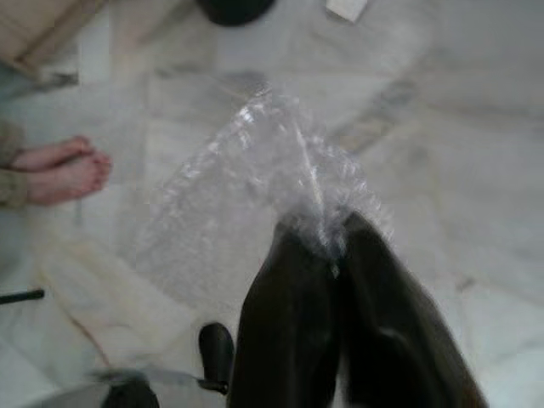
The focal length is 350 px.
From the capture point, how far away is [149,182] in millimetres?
852

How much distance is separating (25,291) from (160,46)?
0.738m

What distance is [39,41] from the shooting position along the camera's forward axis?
3.137ft

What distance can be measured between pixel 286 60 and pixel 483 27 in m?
0.495

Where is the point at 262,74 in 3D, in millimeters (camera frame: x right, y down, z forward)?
(-24, -321, 857)

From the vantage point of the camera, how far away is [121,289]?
808mm

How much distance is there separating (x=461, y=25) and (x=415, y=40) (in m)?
0.135

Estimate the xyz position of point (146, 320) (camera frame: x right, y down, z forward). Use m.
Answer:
(-0.280, 0.263, 0.765)

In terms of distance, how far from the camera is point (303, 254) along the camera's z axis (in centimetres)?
6.9

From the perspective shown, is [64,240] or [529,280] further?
[64,240]

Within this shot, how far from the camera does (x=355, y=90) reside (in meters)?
0.784

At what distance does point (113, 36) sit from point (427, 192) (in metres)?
0.949

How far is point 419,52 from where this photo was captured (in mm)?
806

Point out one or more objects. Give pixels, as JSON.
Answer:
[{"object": "clear plastic wrap", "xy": [246, 170]}]

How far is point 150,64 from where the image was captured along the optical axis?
0.932 meters

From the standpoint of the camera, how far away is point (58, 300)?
85.1 centimetres

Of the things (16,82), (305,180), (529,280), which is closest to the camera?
(305,180)

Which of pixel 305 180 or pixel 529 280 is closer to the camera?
pixel 305 180
